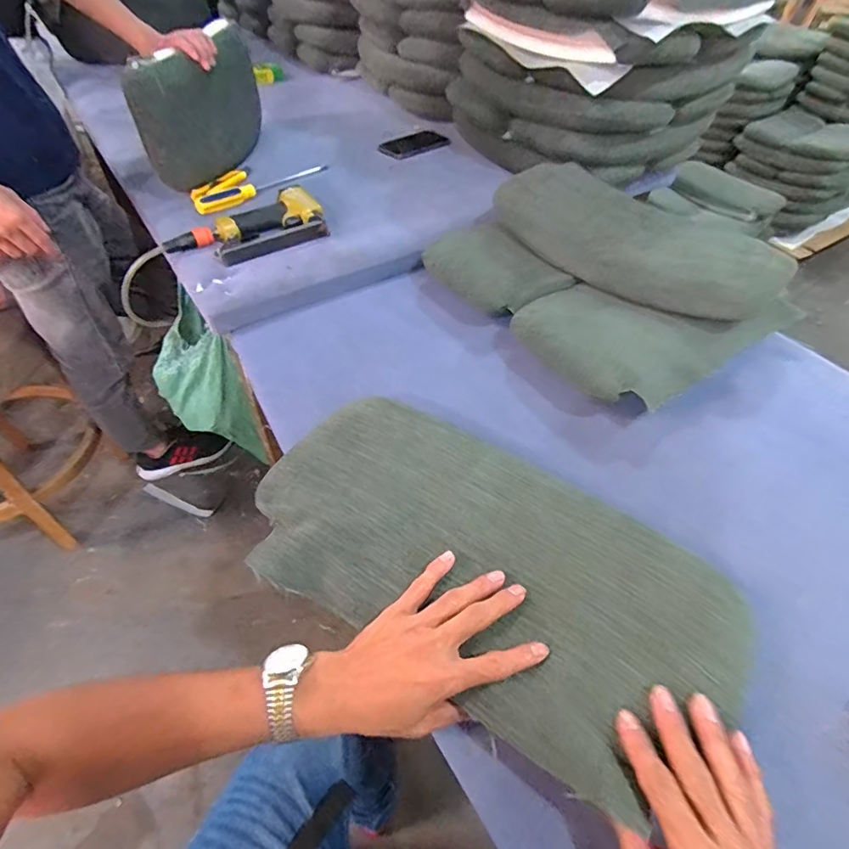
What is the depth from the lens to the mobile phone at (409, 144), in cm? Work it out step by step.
Edges: (382, 154), (443, 135)
Real span across the line of sight ≈ 14.3 cm
Span in the image = √((443 - 382)² + (154 - 135)²) = 64 px
Focal length ≈ 490 px
Distance from the camera = focal length · real span / span in the image = 490 · 14.3 / 64 = 109.5 cm
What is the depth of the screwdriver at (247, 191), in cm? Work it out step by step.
Edges: (199, 214), (323, 165)
Real span across the line of sight ≈ 25.0 cm
Span in the image = √((323 - 199)² + (214 - 165)²) = 133 px
Distance from the camera = focal length · real span / span in the image = 490 · 25.0 / 133 = 92.1 cm
